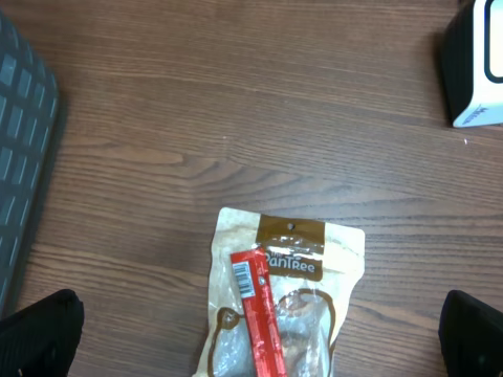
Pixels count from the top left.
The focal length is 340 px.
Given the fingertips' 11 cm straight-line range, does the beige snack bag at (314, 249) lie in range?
no

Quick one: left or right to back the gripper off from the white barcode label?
right

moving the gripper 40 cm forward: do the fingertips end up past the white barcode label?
yes

